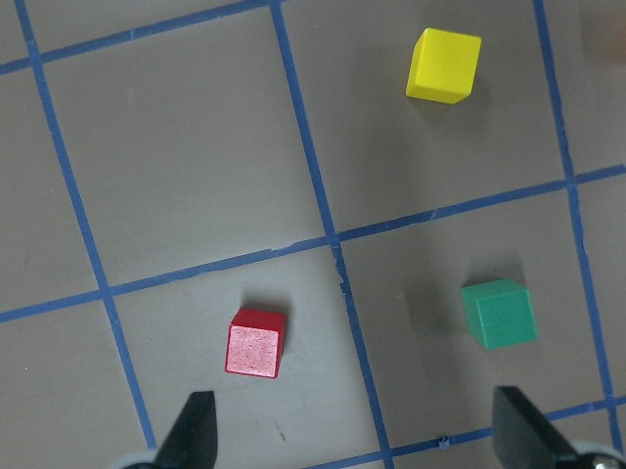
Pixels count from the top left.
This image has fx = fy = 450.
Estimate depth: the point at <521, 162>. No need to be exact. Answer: 45 centimetres
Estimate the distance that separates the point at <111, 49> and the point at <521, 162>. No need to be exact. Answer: 41 centimetres
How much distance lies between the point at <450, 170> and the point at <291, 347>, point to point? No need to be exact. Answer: 24 centimetres
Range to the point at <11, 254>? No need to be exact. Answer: 46 centimetres
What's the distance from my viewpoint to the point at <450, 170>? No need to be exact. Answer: 45 centimetres
